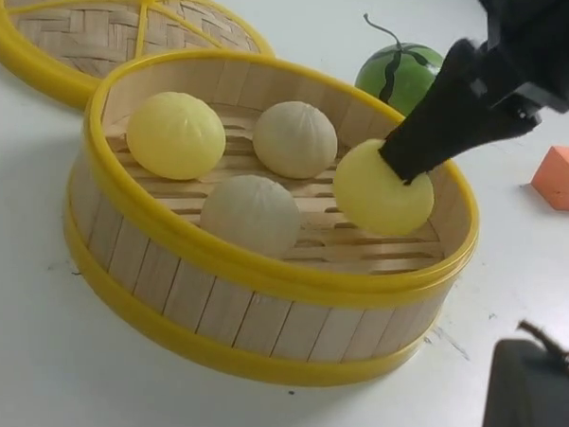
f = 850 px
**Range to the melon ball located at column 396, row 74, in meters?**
0.596

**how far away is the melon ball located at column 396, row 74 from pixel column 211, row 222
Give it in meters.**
0.237

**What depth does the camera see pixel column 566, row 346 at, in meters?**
0.510

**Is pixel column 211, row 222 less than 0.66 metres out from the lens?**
yes

